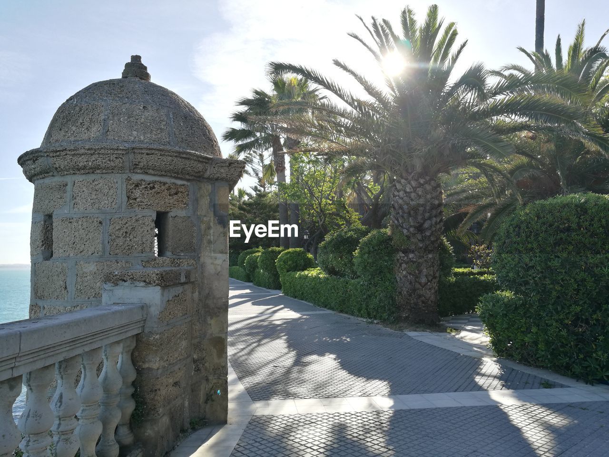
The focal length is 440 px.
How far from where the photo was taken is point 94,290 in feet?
10.7

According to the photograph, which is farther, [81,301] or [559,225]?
[559,225]

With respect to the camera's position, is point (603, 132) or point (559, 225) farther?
point (603, 132)

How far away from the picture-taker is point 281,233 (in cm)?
2244

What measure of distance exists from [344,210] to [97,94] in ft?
56.8

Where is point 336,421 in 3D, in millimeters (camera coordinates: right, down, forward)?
(295, 1794, 4117)

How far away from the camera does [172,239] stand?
3527 millimetres

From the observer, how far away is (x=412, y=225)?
9547 mm

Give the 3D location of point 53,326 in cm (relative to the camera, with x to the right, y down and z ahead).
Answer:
(-115, 45, 202)

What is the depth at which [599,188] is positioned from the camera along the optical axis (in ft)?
39.8

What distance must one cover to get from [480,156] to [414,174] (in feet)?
4.82

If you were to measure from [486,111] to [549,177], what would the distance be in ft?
16.7

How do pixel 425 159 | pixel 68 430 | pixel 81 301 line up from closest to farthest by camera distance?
pixel 68 430
pixel 81 301
pixel 425 159

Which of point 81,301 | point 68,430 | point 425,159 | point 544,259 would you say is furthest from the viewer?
point 425,159

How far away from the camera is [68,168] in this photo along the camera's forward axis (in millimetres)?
3201

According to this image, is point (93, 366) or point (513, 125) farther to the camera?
point (513, 125)

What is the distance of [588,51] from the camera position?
12789 millimetres

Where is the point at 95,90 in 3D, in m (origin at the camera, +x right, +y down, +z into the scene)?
(-1.64, -1.09, 3.47)

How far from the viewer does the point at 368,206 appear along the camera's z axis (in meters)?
23.9

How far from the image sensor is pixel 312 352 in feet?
23.7

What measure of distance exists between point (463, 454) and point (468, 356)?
361 cm

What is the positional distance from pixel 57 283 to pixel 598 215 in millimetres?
6051

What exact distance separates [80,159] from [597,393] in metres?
5.74
